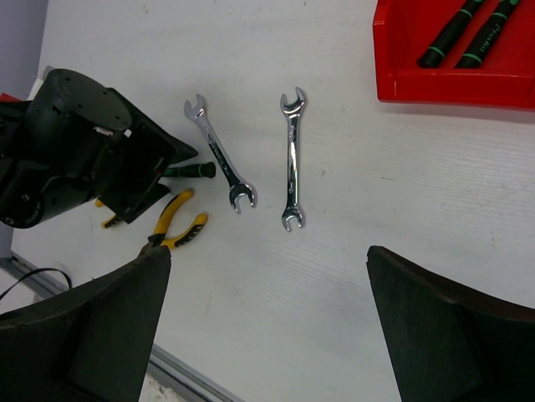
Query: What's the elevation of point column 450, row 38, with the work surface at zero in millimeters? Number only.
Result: 17
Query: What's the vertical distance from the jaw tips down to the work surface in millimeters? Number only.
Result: 181
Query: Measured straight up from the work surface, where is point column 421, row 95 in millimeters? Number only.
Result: 31
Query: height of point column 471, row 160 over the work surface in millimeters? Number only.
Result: 0
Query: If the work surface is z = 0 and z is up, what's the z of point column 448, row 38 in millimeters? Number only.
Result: 18
